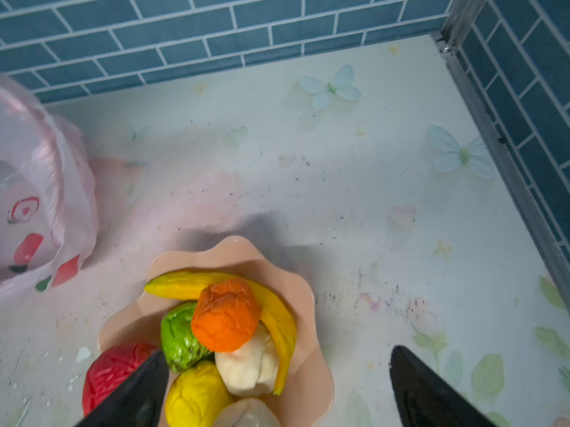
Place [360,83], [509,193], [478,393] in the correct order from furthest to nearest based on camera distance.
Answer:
[360,83], [509,193], [478,393]

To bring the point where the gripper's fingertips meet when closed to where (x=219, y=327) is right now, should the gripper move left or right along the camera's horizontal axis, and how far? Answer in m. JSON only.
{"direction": "left", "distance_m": 0.057}

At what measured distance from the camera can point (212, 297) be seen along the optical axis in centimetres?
24.1

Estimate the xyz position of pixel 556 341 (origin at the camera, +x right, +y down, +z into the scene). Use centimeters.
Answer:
(32.5, 14.3, 29.6)

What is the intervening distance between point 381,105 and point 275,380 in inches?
17.03

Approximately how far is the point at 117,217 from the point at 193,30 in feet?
1.145

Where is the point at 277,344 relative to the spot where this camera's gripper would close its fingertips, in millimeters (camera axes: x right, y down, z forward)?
(-3, 76, 157)

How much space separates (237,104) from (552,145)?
0.503 m

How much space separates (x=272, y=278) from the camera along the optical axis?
0.292 meters

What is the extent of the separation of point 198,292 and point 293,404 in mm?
153

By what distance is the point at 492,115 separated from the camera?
1.547 feet

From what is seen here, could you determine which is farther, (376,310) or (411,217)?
(411,217)

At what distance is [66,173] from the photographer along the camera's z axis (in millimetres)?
280

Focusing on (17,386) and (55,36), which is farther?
(55,36)

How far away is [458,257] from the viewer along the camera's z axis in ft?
1.104

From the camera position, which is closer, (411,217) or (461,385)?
(461,385)

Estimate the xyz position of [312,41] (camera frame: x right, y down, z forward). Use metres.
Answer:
(0.055, -0.327, 0.505)

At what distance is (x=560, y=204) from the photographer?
1.226 feet

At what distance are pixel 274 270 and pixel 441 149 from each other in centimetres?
32.7

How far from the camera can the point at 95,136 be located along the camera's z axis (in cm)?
45.1

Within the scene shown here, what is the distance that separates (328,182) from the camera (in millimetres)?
388

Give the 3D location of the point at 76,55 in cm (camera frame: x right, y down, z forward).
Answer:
(-39.8, -28.1, 45.1)

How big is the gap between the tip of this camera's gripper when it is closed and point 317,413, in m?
0.188

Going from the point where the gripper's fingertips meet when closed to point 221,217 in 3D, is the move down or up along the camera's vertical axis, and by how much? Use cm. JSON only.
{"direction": "up", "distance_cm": 4.7}

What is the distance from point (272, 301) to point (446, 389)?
0.692ft

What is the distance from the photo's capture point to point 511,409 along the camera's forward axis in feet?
0.895

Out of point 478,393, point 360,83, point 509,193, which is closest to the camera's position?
point 478,393
